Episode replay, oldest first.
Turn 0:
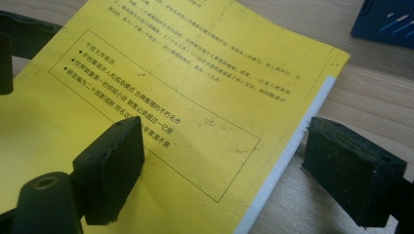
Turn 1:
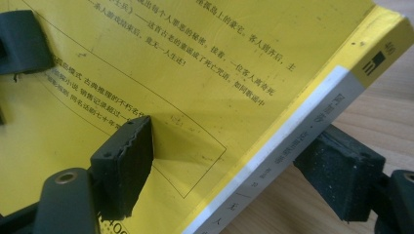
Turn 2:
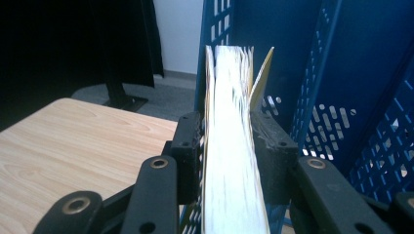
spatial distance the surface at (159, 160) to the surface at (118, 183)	30.2 cm
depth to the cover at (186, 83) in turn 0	11.3 cm
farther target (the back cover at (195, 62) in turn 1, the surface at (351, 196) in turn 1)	The back cover at (195, 62) in turn 1
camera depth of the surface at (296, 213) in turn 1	13.5 cm
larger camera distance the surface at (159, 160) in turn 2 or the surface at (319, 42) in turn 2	The surface at (319, 42) in turn 2
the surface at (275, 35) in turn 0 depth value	12.6 cm
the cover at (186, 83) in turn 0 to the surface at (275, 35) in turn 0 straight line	6.2 cm
